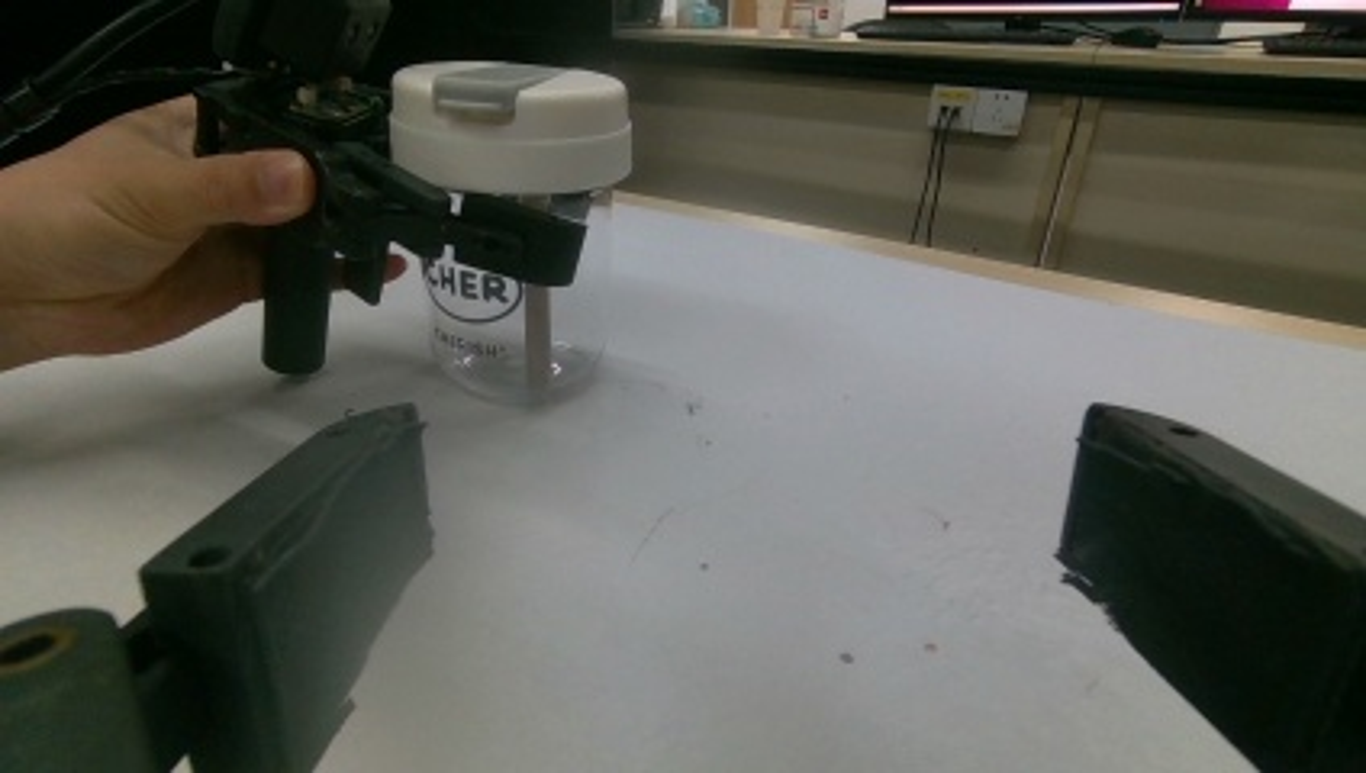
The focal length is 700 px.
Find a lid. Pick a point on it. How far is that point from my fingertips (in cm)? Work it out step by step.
Where the fingertips would meet: pixel (736, 439), depth ≈ 11.2 cm
Lid: pixel (500, 127), depth ≈ 21.7 cm
Ahead = object depth - fingertip depth = 21.7 - 11.2 = 10.5 cm
Right of the fingertips ≈ -6.5 cm
Down from the fingertips ≈ -8.9 cm
Straight-line distance = √(ahead² + right² + down²) = √(10.5² + (-6.5)² + (-8.9)²) = 15.2 cm
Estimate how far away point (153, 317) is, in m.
0.241
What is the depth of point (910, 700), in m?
0.162
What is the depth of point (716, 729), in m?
0.155
